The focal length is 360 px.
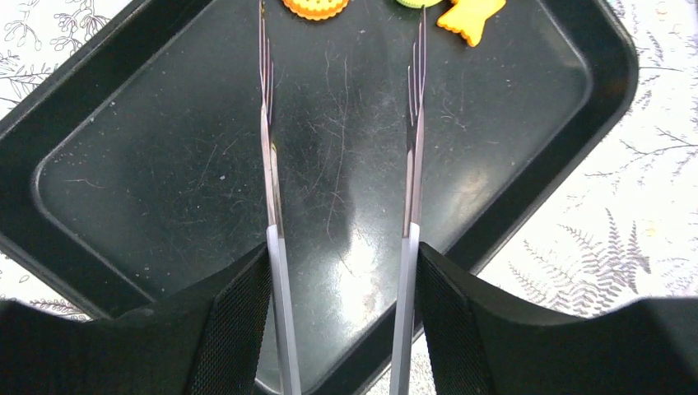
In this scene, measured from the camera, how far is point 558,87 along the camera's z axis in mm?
246

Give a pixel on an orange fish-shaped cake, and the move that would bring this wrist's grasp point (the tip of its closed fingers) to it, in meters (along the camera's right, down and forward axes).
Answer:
(472,19), offset (0.077, -0.131, 0.067)

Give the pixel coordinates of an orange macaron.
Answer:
[314, 6]

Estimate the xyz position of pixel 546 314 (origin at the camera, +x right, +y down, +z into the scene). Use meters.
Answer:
(0.040, 0.023, 0.072)

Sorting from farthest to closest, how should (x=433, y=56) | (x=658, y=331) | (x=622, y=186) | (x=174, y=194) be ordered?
(x=622, y=186)
(x=433, y=56)
(x=174, y=194)
(x=658, y=331)

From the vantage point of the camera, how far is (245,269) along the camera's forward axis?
10.9 centimetres

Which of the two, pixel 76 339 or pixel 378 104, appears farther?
pixel 378 104

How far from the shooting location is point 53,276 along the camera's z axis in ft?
0.584

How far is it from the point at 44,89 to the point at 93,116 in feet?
0.090

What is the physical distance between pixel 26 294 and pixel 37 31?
144 mm

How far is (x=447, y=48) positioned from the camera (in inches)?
9.02

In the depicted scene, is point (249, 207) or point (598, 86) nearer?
point (249, 207)

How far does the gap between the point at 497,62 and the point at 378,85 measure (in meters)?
0.085

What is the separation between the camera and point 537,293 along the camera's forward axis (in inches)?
10.21

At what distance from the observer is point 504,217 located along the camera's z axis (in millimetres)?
232

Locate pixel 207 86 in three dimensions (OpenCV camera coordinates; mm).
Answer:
(-84, -67, 205)

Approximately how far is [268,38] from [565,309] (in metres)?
0.283

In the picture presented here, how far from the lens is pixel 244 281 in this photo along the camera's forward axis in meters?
0.104

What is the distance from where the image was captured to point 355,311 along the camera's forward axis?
235 millimetres
